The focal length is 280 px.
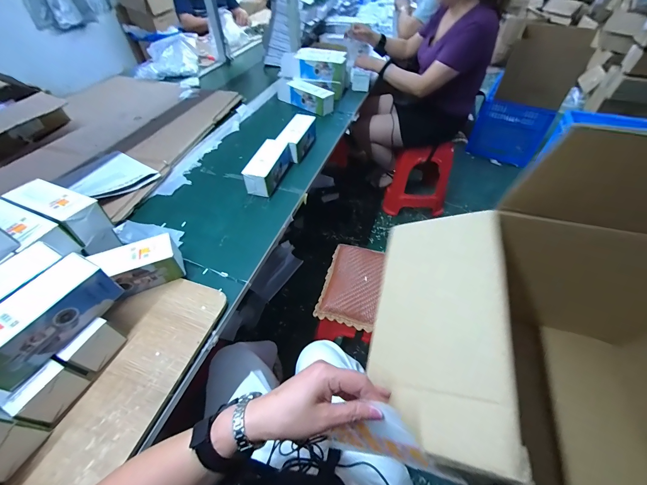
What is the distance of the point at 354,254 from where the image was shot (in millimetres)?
975

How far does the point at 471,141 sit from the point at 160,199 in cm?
233.5

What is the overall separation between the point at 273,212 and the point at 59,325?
47.3 centimetres

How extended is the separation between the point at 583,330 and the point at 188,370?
2.871 feet

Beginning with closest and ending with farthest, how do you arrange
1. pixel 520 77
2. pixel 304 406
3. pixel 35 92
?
pixel 304 406 → pixel 35 92 → pixel 520 77

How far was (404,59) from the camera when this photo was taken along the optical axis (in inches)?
57.15

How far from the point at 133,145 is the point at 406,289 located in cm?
99.1

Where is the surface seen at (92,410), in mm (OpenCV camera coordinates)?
(-357, 260, 428)

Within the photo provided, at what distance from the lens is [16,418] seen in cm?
36.0

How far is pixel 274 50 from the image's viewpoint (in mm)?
1497

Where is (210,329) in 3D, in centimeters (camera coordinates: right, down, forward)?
(-21.1, 16.4, 51.8)

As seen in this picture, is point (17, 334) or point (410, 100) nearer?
point (17, 334)

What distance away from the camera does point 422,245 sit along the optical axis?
0.464m

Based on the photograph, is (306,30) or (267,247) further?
(306,30)

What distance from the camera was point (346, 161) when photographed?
1.955 meters

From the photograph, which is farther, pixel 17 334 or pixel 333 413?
pixel 17 334

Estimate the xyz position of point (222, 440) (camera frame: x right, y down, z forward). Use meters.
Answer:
(-0.108, 0.211, 0.296)

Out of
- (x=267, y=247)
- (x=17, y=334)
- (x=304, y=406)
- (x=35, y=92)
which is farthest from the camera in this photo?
(x=35, y=92)

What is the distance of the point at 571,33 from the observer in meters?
1.673

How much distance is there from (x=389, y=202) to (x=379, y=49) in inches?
31.92

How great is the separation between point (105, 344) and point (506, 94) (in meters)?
2.545

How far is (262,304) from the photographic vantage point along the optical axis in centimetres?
137.1

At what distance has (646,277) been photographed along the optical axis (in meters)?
0.582
